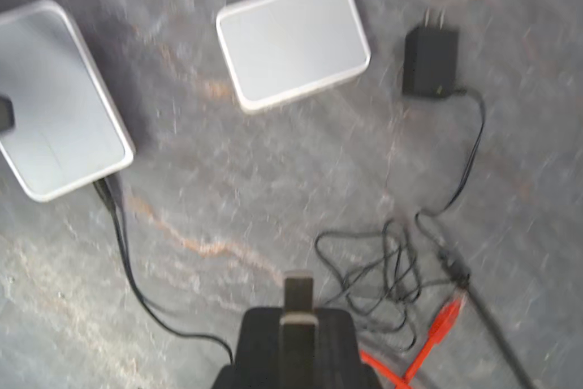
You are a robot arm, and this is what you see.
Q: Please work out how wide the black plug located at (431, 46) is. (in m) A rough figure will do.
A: about 0.04 m
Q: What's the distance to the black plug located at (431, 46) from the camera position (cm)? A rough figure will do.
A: about 29 cm
